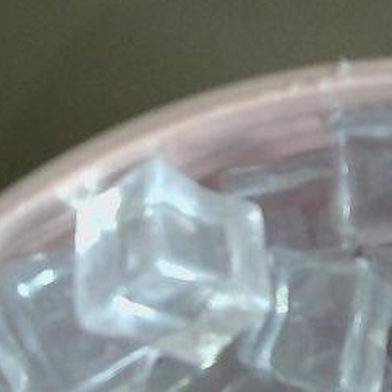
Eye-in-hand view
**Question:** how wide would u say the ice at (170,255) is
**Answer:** The ice at (170,255) measures 3.2cm across.

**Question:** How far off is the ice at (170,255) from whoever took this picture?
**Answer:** The camera sees the ice at (170,255) at a depth of 11.6cm.

